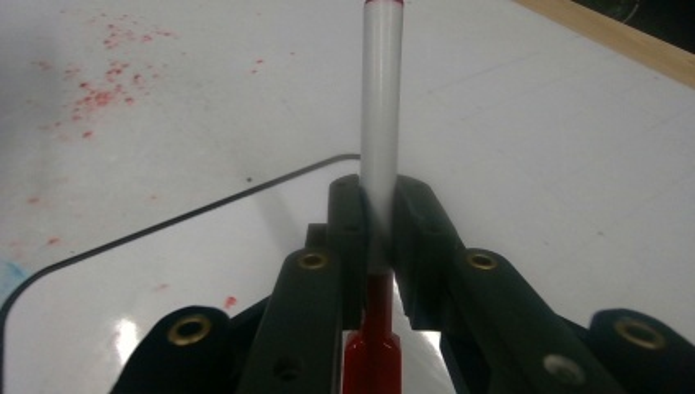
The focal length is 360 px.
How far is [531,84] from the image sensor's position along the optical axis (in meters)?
0.229

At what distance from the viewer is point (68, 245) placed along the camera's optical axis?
0.147m

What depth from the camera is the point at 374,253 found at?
0.098 meters

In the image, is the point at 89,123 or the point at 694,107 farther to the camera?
the point at 694,107

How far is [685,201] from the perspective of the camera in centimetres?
16.9

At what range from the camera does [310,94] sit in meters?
0.216

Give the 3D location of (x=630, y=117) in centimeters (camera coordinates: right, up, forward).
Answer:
(16.8, 4.7, 21.0)

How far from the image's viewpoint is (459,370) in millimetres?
67

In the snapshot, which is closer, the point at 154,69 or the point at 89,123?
the point at 89,123

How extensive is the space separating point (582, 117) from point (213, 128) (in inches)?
8.35

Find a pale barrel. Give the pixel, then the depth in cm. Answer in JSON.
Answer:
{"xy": [381, 105], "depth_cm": 9.0}

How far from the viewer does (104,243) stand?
0.484 ft

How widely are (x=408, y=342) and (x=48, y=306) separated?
0.128 metres

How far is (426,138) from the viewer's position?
0.193m

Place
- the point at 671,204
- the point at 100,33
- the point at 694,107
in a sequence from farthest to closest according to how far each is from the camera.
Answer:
the point at 100,33 > the point at 694,107 > the point at 671,204

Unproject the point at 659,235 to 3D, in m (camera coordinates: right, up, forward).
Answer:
(0.138, -0.017, 0.156)

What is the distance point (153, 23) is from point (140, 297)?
228 millimetres

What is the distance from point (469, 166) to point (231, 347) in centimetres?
15.1
